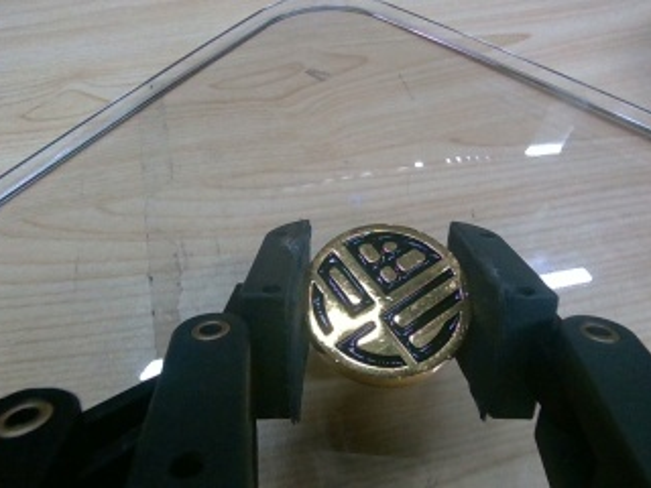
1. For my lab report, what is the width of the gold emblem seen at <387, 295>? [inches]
1.0 in
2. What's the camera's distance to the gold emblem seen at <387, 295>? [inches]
2.9 in
